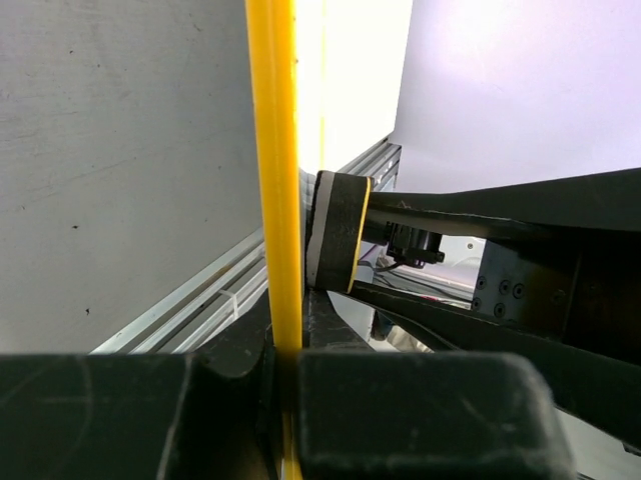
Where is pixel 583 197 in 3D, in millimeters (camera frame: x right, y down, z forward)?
(81, -14, 116)

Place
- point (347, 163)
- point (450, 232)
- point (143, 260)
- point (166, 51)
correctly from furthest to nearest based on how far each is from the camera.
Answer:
point (347, 163) > point (143, 260) > point (166, 51) > point (450, 232)

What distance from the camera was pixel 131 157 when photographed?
0.662ft

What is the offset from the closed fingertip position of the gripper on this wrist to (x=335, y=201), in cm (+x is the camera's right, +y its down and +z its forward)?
(1.2, -3.1, -2.1)

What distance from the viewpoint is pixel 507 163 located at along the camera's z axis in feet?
2.433

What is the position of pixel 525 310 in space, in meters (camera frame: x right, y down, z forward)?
(0.083, 0.026, 0.152)

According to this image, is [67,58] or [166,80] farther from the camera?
[166,80]

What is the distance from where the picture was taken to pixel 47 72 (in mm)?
154

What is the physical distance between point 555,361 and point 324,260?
0.074 m

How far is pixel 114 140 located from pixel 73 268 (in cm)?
6.5

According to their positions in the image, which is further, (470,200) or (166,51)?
(166,51)

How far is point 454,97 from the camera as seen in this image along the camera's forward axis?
28.53 inches

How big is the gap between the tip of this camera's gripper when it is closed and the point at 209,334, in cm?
19.3

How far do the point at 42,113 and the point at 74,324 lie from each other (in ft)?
0.333

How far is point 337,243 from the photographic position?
13.0 cm

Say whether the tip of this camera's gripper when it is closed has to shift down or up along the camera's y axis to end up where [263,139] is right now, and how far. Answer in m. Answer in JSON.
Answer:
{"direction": "up", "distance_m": 0.034}

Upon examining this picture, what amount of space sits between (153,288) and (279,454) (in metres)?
0.174

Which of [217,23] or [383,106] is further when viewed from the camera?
[383,106]

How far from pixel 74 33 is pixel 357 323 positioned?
2.517 ft

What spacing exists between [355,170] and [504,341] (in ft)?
1.614

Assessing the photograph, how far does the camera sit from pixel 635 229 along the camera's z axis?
106 mm

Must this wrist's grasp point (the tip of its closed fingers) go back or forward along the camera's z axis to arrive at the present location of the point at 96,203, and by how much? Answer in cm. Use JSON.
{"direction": "forward", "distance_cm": 4.0}

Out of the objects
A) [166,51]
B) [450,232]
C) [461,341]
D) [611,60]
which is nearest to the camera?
[461,341]

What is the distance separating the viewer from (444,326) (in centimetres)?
12.9

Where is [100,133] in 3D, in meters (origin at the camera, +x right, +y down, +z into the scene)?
(-0.099, -0.052, 0.182)

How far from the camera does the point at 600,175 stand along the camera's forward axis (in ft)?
0.377

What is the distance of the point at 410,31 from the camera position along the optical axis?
697 mm
